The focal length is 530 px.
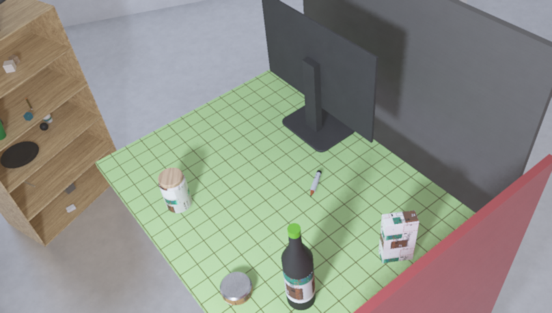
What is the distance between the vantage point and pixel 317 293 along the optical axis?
1.380 metres

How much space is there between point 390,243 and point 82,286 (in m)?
1.744

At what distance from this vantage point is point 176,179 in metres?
1.527

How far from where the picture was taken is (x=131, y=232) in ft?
8.975

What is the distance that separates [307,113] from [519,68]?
0.670 m

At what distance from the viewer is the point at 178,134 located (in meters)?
1.855

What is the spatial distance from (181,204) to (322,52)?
0.617 m

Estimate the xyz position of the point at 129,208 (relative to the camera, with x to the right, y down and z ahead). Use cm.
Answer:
(-45.4, 16.1, 163.8)

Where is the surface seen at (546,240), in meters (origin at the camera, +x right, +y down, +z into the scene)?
(1.276, 0.395, 2.488)

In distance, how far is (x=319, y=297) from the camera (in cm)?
137.1

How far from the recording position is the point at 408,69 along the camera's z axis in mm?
1704

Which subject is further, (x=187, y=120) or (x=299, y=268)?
(x=187, y=120)

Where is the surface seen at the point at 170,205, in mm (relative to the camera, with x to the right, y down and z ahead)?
(-317, 147, 1580)

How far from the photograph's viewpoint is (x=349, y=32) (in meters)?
1.860

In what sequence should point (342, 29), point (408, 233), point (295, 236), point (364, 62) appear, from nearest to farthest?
1. point (295, 236)
2. point (408, 233)
3. point (364, 62)
4. point (342, 29)

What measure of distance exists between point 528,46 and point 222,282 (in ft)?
3.198

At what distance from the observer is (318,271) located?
1.424 metres

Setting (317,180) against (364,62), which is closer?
(364,62)

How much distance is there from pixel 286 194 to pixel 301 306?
15.33 inches

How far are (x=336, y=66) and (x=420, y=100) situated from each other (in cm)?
36.5

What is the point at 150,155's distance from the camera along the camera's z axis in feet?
5.881

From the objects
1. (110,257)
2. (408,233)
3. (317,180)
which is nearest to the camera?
(408,233)

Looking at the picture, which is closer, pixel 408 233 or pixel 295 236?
pixel 295 236
